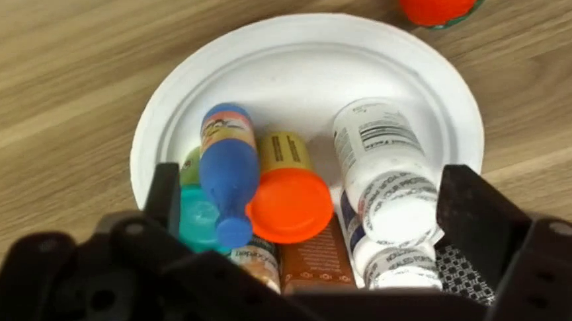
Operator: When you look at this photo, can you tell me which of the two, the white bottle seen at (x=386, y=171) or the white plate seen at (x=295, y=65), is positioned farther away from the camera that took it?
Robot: The white plate.
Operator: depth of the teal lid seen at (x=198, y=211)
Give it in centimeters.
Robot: 27.1 cm.
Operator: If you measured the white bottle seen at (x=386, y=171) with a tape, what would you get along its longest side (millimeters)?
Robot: 89 mm.
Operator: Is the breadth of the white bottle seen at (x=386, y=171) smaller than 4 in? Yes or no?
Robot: Yes.
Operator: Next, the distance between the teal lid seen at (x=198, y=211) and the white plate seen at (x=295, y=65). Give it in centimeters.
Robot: 10.2 cm.
